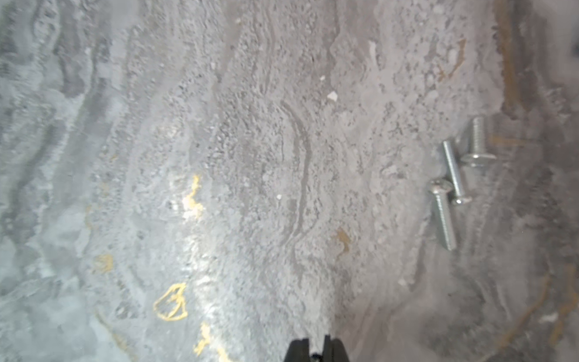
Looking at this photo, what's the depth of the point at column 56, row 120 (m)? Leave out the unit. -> 0.132
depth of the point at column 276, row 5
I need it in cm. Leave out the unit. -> 11.4
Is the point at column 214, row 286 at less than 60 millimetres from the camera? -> no
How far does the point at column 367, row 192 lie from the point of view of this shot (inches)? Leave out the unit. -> 4.3
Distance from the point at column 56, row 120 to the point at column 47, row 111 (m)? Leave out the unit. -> 0.005
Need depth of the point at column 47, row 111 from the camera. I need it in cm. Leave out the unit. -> 13.2
